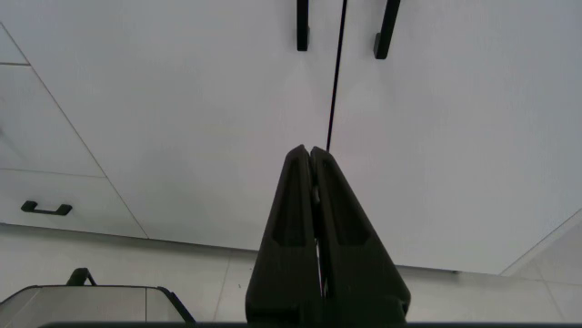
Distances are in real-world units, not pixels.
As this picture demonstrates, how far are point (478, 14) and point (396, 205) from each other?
30.5 centimetres

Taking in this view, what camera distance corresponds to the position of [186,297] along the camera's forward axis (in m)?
0.69

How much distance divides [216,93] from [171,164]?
17.6 cm

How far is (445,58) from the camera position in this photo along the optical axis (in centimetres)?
29.0

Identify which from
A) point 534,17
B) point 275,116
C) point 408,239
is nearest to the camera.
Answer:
point 534,17

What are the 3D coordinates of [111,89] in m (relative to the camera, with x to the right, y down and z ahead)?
(-0.220, -0.091, 0.362)

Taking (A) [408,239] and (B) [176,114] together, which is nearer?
(B) [176,114]

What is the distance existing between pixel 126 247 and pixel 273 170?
530 mm

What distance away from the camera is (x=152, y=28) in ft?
0.97

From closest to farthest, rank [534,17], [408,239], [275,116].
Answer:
[534,17]
[275,116]
[408,239]

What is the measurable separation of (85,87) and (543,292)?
100.7 centimetres

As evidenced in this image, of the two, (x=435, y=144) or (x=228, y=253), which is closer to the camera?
(x=435, y=144)

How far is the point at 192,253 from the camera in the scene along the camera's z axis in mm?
747

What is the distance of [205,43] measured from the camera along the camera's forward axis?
30.3 centimetres

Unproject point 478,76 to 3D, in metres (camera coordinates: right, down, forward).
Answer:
(0.193, -0.089, 0.302)

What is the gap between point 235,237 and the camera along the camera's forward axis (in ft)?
2.15

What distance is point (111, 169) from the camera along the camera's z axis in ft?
1.62

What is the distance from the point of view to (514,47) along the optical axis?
277mm

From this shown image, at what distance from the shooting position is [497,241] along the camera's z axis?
1.771ft

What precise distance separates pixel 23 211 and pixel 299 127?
69.3cm

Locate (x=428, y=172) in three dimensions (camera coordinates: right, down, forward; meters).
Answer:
(0.196, 0.012, 0.420)

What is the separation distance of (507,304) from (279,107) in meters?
0.73

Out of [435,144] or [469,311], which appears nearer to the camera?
[435,144]
